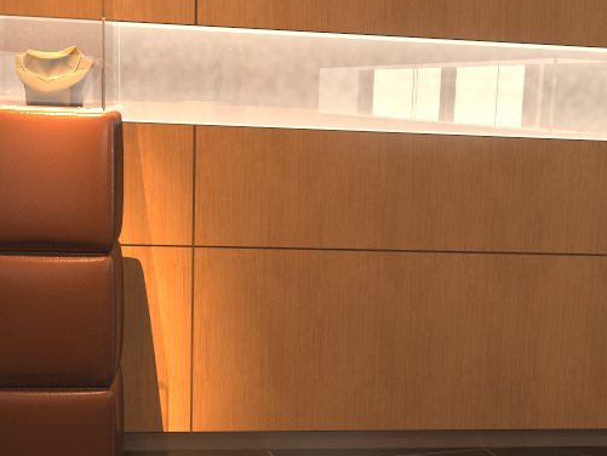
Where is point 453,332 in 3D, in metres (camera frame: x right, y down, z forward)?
(0.68, 0.47, 4.83)

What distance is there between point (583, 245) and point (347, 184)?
112 centimetres

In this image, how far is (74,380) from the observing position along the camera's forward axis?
3.86 metres

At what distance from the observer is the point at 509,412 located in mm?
4901

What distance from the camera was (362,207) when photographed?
4715mm

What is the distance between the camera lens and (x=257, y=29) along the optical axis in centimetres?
458

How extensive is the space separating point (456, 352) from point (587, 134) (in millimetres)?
1139

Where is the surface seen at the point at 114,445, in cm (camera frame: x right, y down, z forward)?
(-69, 80, 392)

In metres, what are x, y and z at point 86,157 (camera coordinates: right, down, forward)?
(-0.74, -0.24, 3.77)

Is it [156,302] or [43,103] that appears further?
[156,302]

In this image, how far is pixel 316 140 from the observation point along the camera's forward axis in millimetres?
4661

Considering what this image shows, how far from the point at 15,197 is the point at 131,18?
3.64 ft

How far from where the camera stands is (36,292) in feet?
12.5

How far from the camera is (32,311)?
3807mm

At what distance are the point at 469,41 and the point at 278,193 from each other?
105 cm

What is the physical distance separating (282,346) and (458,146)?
1.17 meters

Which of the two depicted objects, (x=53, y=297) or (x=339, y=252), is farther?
(x=339, y=252)

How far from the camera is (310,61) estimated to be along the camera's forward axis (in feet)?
15.2

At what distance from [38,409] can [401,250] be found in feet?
5.71

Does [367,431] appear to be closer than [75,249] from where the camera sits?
No

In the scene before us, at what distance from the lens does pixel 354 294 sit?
4.76 m
